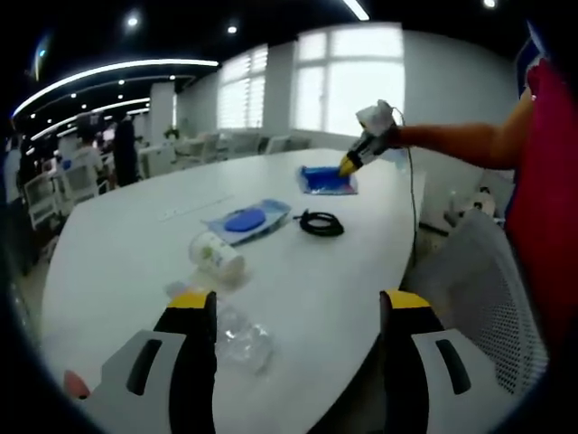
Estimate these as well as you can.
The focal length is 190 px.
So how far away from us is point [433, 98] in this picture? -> Approx. 57.7 in.
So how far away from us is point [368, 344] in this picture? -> Approx. 7.8 in.
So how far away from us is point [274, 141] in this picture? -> Approx. 59.0 in.
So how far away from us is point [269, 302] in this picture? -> Approx. 10.4 in.
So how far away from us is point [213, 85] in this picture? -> Approx. 146.4 in.
